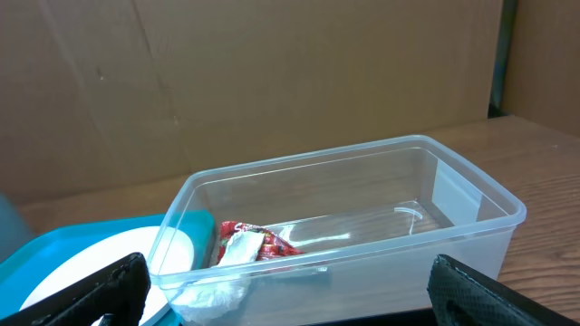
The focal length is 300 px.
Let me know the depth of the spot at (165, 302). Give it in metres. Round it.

0.31m from the camera.

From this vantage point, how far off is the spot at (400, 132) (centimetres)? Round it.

Looks like 65cm.

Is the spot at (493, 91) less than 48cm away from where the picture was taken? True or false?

False.

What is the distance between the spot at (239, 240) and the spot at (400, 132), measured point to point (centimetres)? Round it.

47cm or so.

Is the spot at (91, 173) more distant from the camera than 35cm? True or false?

True.

